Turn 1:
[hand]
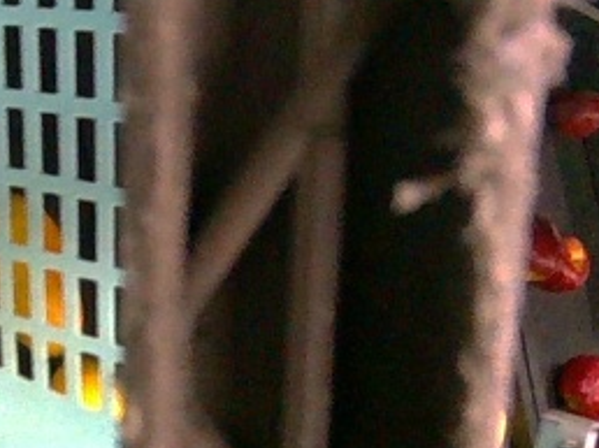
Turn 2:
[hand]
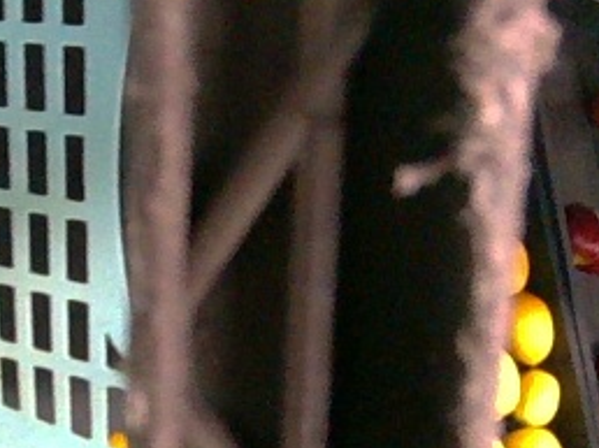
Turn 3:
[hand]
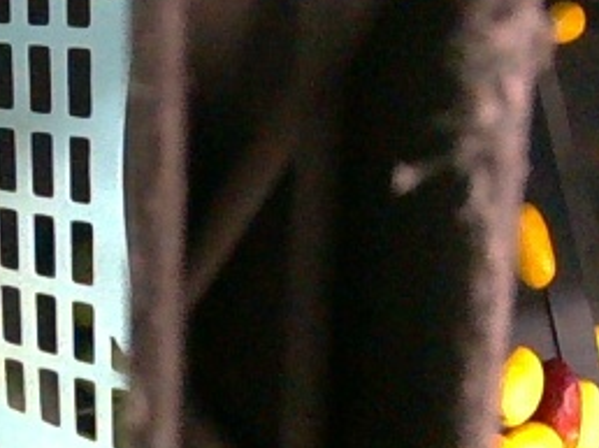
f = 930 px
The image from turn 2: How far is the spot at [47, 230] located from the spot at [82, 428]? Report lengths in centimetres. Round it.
7 centimeters

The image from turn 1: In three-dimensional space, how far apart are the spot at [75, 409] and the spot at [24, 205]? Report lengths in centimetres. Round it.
7 centimeters

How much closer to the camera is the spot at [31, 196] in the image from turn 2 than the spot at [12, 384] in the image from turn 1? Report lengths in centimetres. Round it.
4 centimeters

